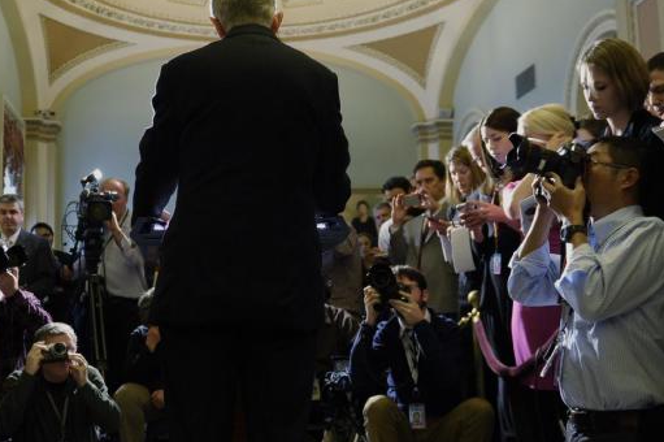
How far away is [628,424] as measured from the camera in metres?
2.06

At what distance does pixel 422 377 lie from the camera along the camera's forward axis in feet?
11.8

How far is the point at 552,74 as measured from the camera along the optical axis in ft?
31.9

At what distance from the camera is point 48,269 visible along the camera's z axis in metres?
5.21

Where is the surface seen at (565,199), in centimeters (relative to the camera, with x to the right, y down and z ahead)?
(56, -5, 220)

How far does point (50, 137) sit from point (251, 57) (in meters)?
10.7

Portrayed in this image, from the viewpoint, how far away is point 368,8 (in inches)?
480

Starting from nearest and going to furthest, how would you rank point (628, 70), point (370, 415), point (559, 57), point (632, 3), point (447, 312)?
point (628, 70)
point (370, 415)
point (447, 312)
point (632, 3)
point (559, 57)

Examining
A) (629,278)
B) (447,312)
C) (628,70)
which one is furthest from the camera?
(447,312)

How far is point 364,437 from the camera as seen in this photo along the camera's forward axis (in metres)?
4.23

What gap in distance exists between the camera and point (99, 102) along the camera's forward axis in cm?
1247

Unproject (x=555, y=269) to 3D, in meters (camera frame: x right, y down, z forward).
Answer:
(0.71, 0.16, 2.92)

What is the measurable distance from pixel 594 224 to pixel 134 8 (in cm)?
1040

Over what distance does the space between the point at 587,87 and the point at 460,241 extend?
1382 mm

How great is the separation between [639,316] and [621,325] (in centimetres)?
5

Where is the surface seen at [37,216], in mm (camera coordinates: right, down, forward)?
(-3900, -61, 11428)

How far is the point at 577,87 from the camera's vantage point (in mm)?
9212

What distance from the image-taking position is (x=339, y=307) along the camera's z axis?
17.2ft

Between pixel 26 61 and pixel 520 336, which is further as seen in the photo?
pixel 26 61

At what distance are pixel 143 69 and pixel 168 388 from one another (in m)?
11.4

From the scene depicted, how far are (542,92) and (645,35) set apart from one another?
9.84 ft

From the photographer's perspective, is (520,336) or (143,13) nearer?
(520,336)

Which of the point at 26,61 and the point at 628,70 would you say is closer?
the point at 628,70
